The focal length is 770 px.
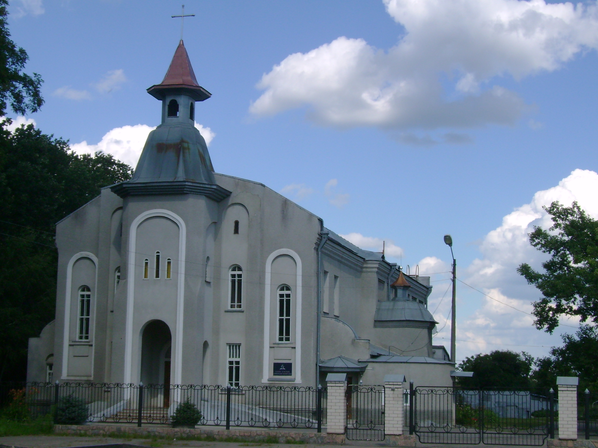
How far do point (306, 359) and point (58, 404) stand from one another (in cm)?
939

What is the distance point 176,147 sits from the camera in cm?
3011

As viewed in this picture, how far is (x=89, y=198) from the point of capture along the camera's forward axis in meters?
45.8

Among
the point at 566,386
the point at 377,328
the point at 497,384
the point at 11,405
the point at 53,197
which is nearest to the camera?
the point at 566,386

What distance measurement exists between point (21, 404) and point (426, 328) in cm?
1787

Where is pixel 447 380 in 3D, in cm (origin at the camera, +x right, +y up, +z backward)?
(593, -625, -3067)

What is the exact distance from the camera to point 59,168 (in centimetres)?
4603

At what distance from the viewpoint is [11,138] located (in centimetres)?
4142

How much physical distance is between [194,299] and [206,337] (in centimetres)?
168

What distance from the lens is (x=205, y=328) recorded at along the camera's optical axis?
2903cm

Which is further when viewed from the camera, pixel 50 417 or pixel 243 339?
pixel 243 339

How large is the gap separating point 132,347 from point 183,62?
12.0 m

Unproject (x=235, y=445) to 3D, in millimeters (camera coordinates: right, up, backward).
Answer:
(-1804, -6274, -21735)

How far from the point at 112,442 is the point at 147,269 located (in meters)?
8.99

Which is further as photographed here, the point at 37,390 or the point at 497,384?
the point at 497,384

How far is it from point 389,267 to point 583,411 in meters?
15.6

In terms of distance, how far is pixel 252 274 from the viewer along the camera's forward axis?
1189 inches

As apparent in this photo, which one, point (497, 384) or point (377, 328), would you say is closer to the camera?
point (377, 328)

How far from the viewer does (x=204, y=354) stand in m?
29.3

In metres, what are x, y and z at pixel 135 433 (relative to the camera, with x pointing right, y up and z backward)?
(-4.91, -6.30, -23.03)

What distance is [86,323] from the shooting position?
3141 centimetres

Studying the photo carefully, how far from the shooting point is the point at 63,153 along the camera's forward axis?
47.0 meters

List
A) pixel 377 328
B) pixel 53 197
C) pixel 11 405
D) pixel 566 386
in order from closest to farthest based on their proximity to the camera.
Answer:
pixel 566 386 < pixel 11 405 < pixel 377 328 < pixel 53 197
